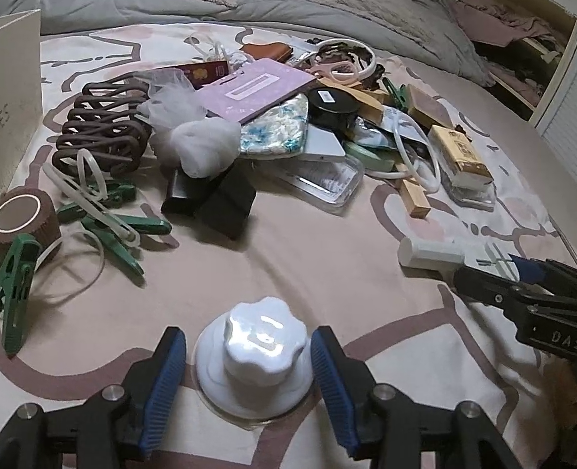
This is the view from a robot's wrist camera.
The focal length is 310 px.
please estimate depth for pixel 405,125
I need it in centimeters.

~28.5 cm

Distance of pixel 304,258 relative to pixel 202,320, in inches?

~2.7 in

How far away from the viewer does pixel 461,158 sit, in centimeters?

~27.0 cm

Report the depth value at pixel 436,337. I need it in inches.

~6.1 in

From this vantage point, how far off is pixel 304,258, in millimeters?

~171 mm

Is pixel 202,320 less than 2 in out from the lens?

no

